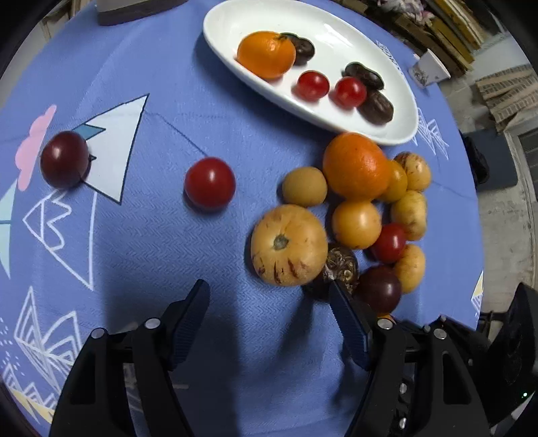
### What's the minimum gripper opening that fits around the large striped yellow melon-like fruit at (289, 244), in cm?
4.3 cm

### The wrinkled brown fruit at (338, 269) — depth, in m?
0.127 m

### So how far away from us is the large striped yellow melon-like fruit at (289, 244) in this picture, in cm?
11.0 cm

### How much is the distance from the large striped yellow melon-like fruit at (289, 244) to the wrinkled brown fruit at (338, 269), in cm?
4.2 cm

